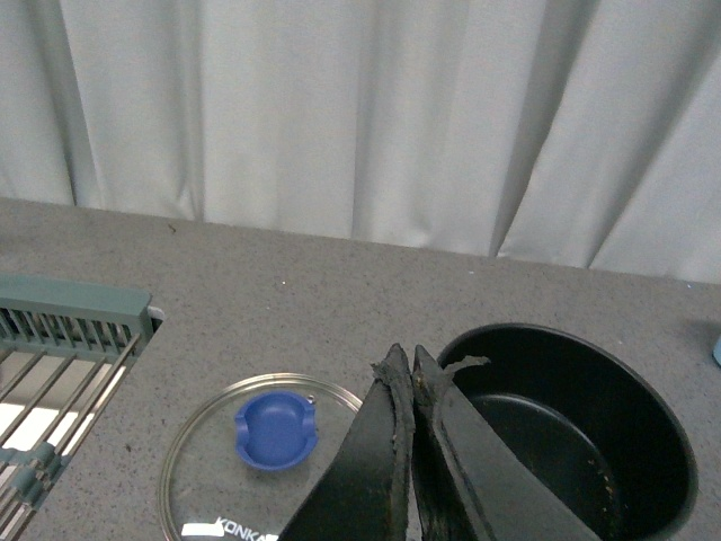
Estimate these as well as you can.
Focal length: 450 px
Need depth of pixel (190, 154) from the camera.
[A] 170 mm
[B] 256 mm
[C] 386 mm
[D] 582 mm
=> [D]
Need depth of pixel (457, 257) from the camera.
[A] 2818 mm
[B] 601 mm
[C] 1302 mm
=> [B]
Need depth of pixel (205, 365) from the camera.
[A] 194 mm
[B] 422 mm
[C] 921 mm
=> [B]
